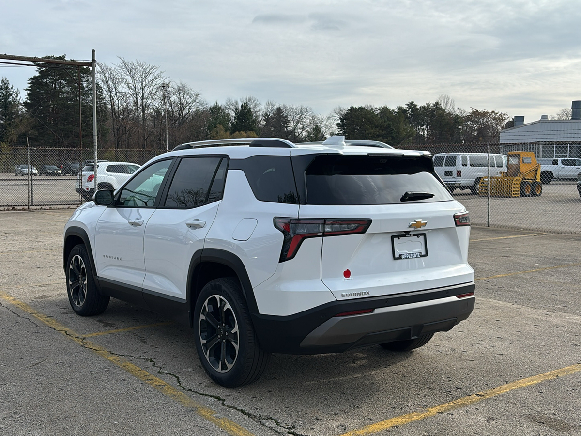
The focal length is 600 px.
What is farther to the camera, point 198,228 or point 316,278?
point 198,228

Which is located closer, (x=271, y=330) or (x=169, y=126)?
(x=271, y=330)

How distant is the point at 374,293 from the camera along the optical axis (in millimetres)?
3904

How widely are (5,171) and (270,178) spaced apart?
33.7 metres

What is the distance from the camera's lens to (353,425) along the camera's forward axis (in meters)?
3.72

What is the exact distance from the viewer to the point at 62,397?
4.06 m

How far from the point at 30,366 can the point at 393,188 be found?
10.2 feet

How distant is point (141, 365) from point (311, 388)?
1411mm

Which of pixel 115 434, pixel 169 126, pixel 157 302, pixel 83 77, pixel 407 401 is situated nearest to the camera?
pixel 115 434

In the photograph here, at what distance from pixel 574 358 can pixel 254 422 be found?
2942 mm

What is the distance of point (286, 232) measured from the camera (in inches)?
151

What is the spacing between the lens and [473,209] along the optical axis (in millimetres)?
21428

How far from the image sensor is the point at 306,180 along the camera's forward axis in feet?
13.1

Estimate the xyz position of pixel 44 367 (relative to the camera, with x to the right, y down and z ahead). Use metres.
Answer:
(-1.93, 1.17, 4.64)

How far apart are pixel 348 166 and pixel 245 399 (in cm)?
174

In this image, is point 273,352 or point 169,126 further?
point 169,126

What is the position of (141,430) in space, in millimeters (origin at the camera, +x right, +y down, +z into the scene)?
(-891, 1270, 3562)

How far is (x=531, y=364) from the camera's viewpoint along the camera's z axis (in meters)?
4.97

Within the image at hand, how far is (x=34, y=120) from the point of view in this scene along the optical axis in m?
65.9

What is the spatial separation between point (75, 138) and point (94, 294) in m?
63.0

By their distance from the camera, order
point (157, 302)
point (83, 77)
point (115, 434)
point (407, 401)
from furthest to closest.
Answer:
point (83, 77)
point (157, 302)
point (407, 401)
point (115, 434)

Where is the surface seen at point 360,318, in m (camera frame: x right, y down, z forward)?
(0.44, 0.63, 3.85)

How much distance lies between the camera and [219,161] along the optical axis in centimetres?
470
